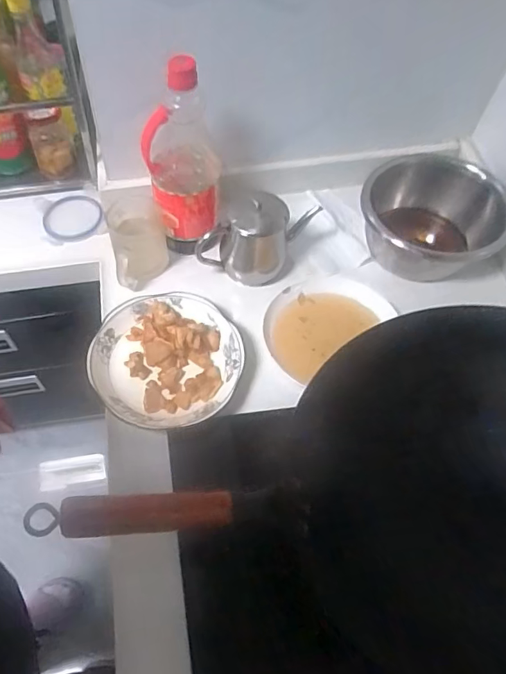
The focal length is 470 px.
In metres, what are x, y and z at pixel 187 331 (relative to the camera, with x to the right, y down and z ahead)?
(-0.090, -0.006, 0.613)

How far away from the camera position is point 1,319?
32.69 inches

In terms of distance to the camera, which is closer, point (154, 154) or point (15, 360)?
point (154, 154)

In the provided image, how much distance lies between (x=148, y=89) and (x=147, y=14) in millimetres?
83

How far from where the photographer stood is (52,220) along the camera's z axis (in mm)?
741

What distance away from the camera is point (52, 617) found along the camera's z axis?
3.522 feet

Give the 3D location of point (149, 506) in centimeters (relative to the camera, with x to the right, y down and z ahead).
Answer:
(-8.9, 14.3, 37.7)

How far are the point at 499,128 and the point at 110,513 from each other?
753 mm

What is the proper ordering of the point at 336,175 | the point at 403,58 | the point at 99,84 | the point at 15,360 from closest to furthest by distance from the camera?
the point at 99,84
the point at 403,58
the point at 336,175
the point at 15,360

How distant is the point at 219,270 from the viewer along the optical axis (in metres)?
0.711

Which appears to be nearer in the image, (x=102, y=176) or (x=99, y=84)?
(x=99, y=84)

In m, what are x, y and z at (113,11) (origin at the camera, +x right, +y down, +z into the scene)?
(-0.178, -0.404, 0.590)

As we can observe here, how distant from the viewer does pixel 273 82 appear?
72.2 centimetres

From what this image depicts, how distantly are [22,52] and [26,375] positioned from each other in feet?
2.102

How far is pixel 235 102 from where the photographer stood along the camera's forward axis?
728 millimetres

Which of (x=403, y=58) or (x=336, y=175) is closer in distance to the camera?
(x=403, y=58)

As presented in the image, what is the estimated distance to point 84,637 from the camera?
1.072 metres

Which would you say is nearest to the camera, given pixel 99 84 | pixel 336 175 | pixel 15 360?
pixel 99 84

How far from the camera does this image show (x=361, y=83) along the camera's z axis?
2.465ft

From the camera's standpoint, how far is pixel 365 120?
0.796 m

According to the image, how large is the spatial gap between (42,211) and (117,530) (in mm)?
599

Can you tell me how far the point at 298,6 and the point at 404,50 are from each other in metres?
0.177

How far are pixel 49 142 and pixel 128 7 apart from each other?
0.837ft
